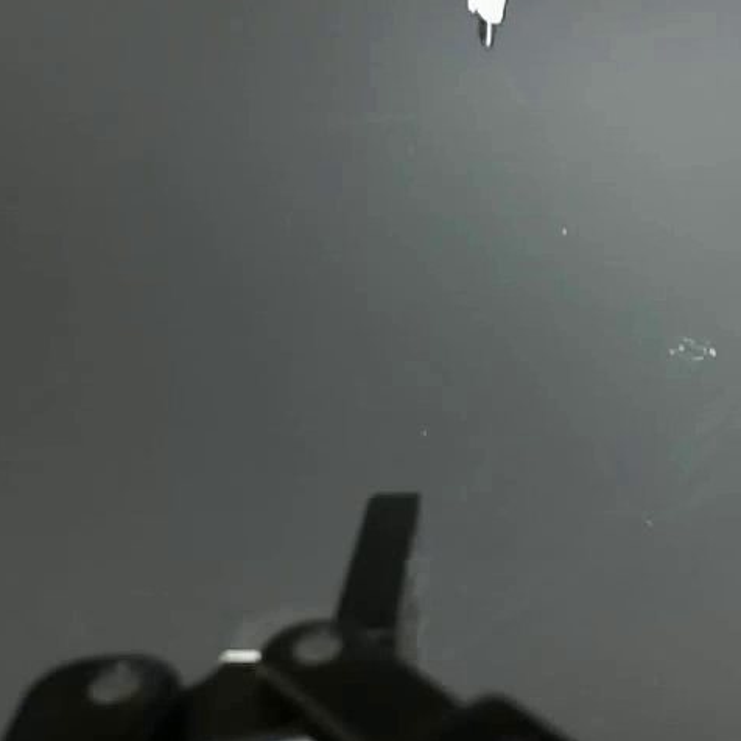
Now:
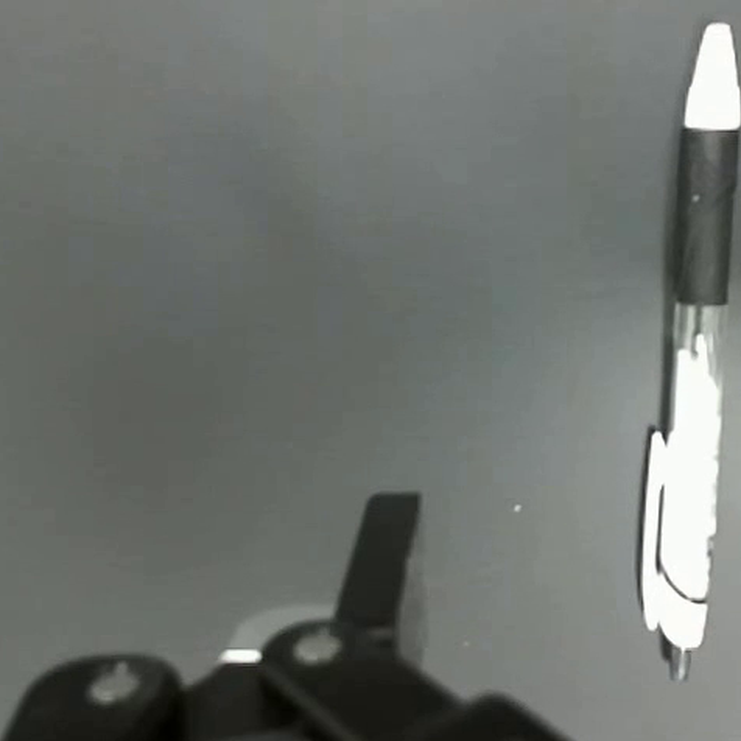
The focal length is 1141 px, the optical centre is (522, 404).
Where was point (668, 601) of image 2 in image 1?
out of view
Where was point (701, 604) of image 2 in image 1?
out of view
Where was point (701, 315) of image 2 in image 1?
out of view
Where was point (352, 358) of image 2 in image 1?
out of view
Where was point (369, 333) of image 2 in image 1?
out of view
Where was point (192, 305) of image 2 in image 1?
out of view
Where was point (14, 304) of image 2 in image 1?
out of view
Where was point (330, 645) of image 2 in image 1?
on the gripper
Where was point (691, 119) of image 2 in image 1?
out of view
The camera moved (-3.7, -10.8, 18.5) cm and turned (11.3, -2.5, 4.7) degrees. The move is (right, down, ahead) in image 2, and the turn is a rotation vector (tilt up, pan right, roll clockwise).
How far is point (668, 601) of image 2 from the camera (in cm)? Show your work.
In image 1: out of view, so can't triangulate
Depth by eye ~ 25.3 cm
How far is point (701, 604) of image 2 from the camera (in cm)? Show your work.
In image 1: out of view, so can't triangulate
Depth by eye ~ 25.3 cm
